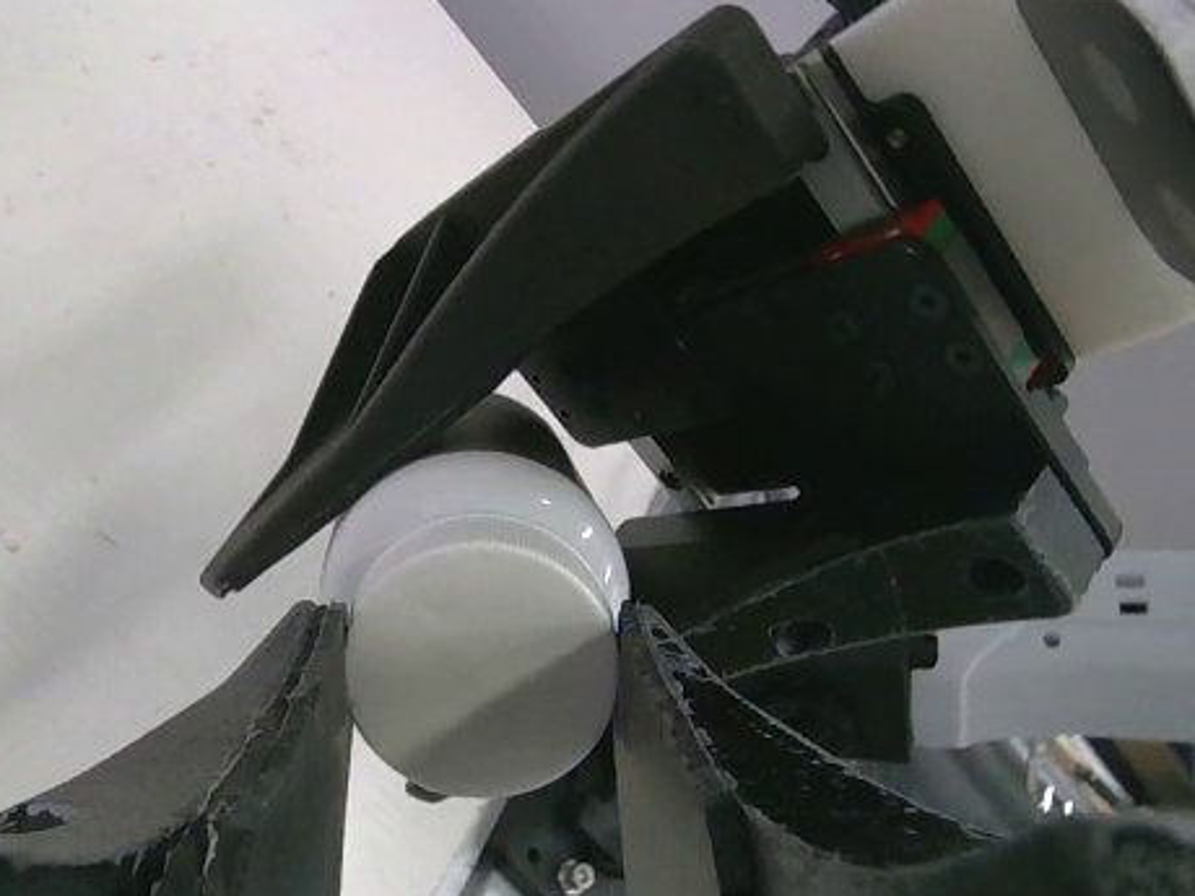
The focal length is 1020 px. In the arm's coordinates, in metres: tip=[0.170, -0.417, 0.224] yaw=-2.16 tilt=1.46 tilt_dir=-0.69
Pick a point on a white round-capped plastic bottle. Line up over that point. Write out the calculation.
White round-capped plastic bottle: at (479, 570)
Spot straight below the gripper: (490, 624)
Gap right in the image ≈ -0.011 m
Gap up in the image ≈ 0.001 m
Image right, in the arm's axes = (cos(yaw), sin(yaw)) = (cos(-2.16), sin(-2.16)) = (-0.556, -0.831)
Image up, in the arm's axes = (-sin(yaw), cos(yaw)) = (0.831, -0.556)
Move = gap right × image right + gap up × image up = -0.011 × (-0.556, -0.831) + 0.001 × (0.831, -0.556) = (0.007, 0.009) m
Target = tip + move = (0.170, -0.417) + (0.007, 0.009) = (0.177, -0.408) m
Distance to move = √(0.007² + 0.009²) = 0.011 m
Lined up before the move (within 0.02 m)? 0.011 < 0.02, so yes
